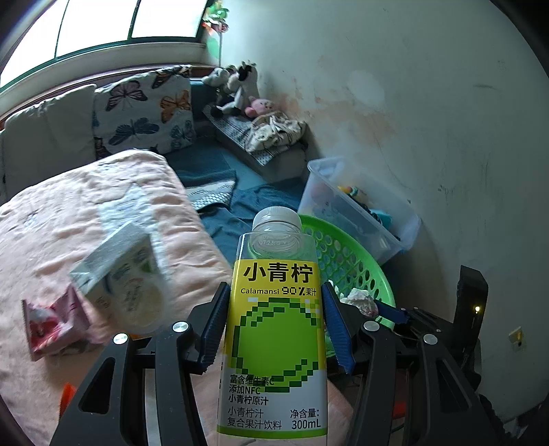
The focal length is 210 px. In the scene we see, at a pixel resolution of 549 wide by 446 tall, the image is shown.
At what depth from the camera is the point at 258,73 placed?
3.359 feet

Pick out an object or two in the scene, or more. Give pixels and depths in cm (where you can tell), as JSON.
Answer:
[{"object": "red-pink wrapper", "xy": [51, 323]}, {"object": "clear juice bottle", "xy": [275, 329]}, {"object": "paper ball", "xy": [360, 300], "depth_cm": 23.2}, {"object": "basket", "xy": [353, 261], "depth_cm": 42.0}]

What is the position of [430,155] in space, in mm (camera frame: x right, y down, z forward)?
(606, -299, 607)

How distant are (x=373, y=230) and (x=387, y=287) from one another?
299 mm

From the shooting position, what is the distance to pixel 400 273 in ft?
2.874

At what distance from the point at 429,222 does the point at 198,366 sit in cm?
93.4

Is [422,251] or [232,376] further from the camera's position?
[422,251]

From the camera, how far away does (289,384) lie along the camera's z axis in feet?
0.255

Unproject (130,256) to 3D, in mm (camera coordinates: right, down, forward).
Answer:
(-155, 25, 191)

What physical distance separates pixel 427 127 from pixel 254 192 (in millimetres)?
779

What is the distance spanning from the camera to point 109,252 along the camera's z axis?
0.576 feet

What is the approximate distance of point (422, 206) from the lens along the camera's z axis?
70.7cm

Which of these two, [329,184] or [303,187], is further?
[303,187]

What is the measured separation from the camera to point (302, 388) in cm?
7.6

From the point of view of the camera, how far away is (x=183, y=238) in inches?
11.51

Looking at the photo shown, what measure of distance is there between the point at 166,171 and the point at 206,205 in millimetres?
351

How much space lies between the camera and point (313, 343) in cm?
9.2

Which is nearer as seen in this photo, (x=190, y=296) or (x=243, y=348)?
(x=243, y=348)
